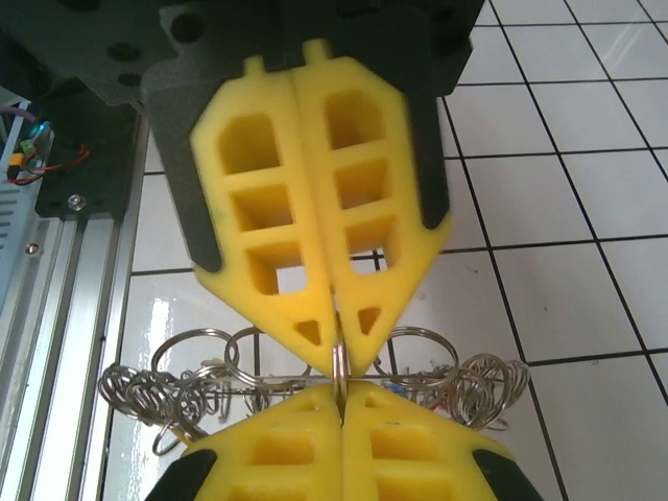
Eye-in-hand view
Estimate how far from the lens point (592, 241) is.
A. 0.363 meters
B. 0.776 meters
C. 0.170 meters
A

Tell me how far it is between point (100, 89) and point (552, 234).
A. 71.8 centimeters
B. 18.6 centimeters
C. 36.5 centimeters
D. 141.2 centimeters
C

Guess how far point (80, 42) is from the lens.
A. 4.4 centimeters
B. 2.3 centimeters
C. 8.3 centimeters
C

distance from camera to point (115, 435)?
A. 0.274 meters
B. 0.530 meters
A

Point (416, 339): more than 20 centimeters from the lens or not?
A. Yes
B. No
A

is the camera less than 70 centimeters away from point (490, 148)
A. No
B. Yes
B

